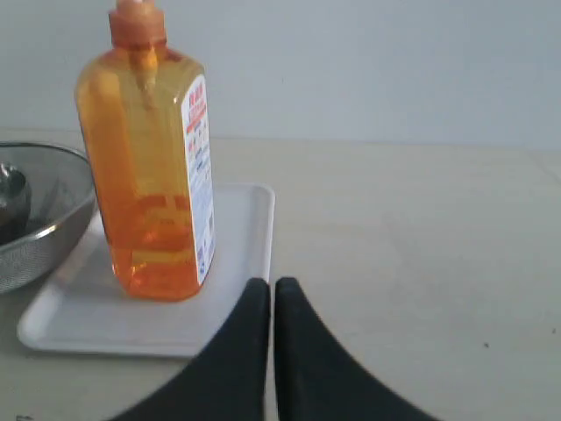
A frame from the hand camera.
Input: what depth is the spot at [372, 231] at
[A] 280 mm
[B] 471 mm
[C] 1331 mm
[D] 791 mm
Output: B
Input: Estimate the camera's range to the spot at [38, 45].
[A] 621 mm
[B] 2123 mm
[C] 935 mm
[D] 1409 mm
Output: A
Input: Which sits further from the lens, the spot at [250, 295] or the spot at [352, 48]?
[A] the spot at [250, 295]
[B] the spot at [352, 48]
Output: B
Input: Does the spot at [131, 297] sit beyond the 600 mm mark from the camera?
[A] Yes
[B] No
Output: B
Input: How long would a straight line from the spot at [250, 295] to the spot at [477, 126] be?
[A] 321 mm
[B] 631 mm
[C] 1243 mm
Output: B
